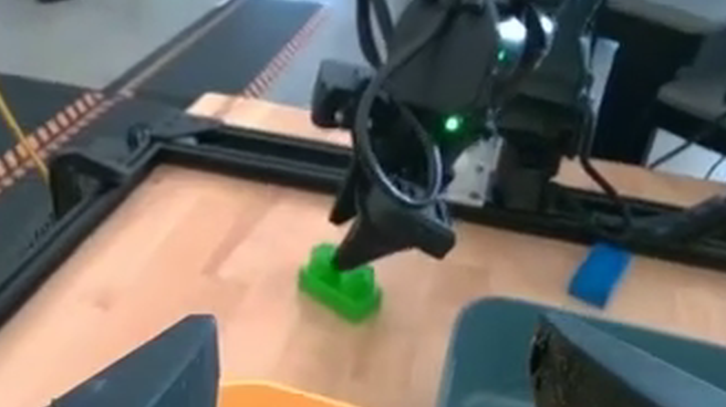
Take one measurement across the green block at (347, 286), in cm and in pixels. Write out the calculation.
Actual size ≈ 6.9 cm
Endpoints: (307, 261), (380, 306)
Size in the image = √((380 − 307)² + (306 − 261)²) = 86 px
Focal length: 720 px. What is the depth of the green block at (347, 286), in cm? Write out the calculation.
Depth = focal length × actual size / size in the image = 720 × 6.9 / 86 = 57.8 cm
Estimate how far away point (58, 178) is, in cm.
69.1
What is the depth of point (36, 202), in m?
2.210
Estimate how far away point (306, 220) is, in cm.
67.5
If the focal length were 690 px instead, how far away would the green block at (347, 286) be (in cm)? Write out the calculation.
Depth = focal length × actual size / size in the image = 690 × 6.9 / 86 = 55.4 cm
